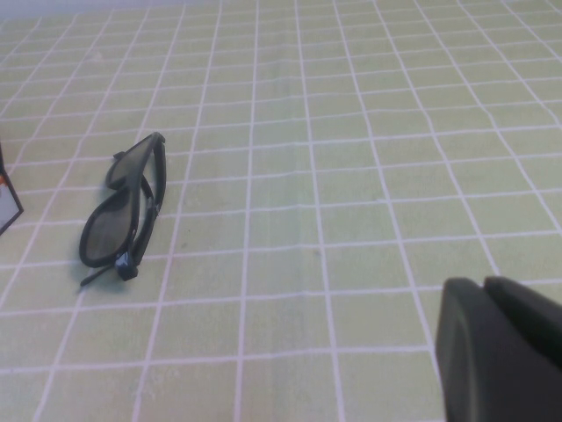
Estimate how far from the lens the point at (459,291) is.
0.108 meters
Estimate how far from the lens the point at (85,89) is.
0.546 meters
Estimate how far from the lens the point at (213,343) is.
0.292 meters
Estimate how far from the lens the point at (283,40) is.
0.603 meters
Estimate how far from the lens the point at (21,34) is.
0.678 meters
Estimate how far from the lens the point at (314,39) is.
0.601 meters
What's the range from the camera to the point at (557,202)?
0.364 meters
